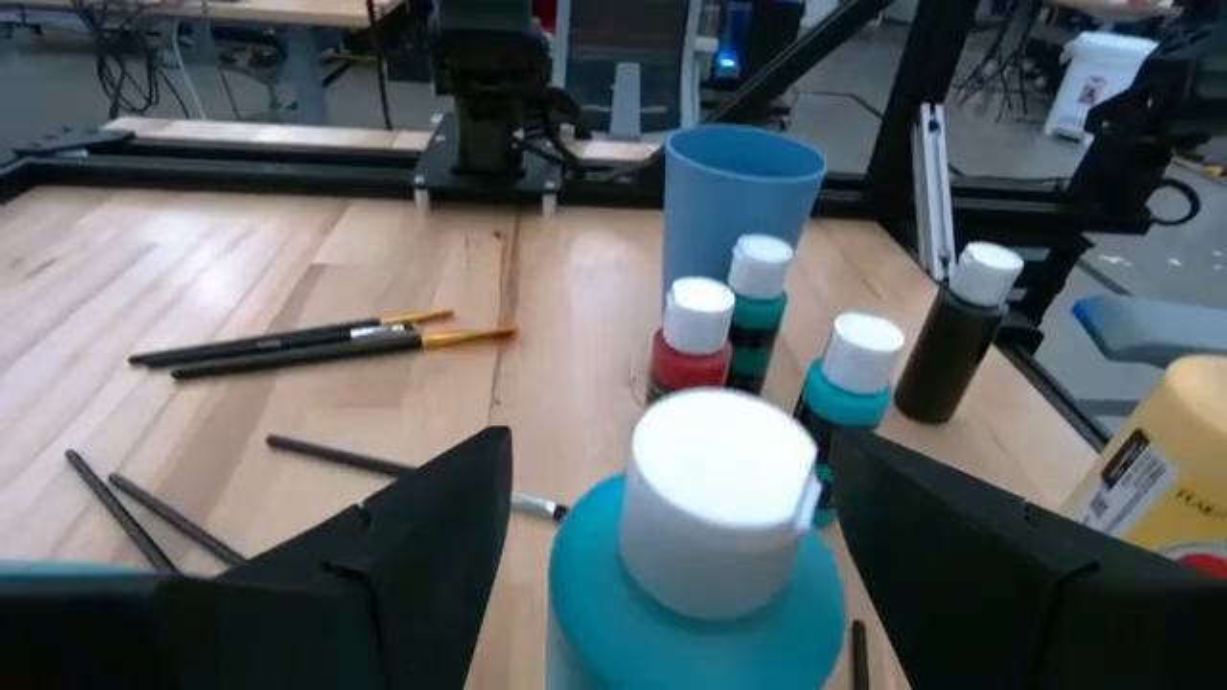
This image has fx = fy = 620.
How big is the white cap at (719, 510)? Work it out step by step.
True span ~ 3.4 cm
Opposite edges: (704, 618), (736, 391)
Apparent span = sqrt((736 - 704)**2 + (618 - 391)**2) = 229 px
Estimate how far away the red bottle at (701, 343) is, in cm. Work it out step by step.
True span ~ 3.2 cm
Opposite edges: (655, 338), (731, 347)
Apparent span = sqrt((731 - 655)**2 + (347 - 338)**2) = 77 px
Distance = focal length * true span / apparent span = 620 * 3.2 / 77 = 25.8 cm
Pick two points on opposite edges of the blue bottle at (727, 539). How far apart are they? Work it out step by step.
True span ~ 4.5 cm
Opposite edges: (556, 539), (821, 539)
Apparent span = 821 - 556 = 265 px
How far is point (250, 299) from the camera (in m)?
0.394
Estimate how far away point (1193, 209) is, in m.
0.593
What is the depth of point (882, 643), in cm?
24.0
